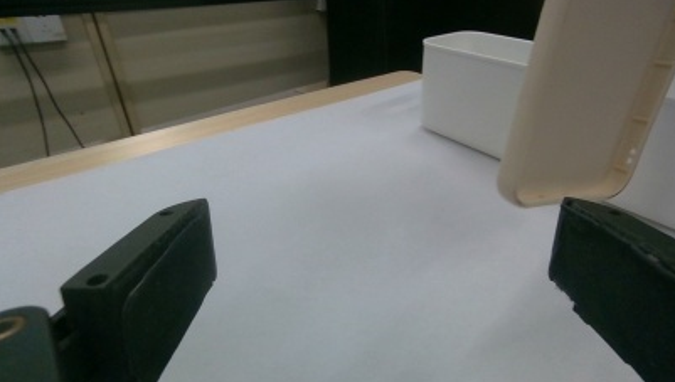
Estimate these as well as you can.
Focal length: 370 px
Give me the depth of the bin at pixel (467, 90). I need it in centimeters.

34.3 centimeters

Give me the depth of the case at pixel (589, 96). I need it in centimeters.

17.1 centimeters

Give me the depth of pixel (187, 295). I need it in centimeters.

8.0 centimeters

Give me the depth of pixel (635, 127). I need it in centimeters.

18.2 centimeters

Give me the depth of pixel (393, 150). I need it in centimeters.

36.9 centimeters

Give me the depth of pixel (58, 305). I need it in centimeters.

21.0 centimeters

